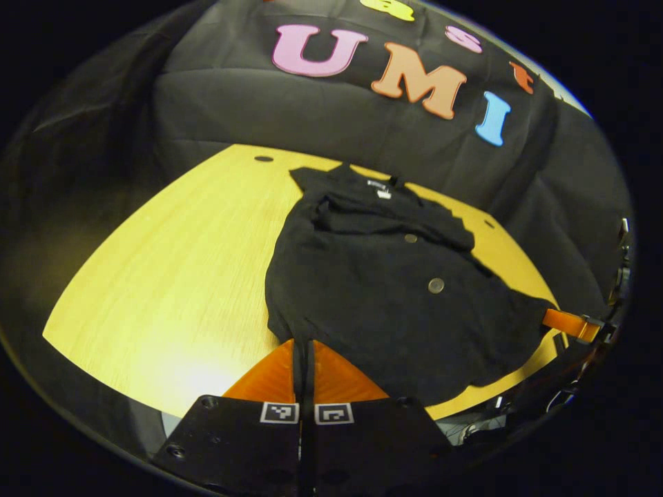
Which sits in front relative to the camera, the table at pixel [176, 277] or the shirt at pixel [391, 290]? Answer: table
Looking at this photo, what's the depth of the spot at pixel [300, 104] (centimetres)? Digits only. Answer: 56.8
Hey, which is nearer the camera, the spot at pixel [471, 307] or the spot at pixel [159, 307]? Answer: spot at pixel [159, 307]
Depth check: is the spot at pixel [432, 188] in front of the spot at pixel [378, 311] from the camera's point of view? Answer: Nope
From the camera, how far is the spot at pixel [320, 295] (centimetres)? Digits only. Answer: 21.9
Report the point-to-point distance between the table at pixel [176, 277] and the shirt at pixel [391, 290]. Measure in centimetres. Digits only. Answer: 24.3
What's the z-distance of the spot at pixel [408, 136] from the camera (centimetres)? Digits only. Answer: 65.0
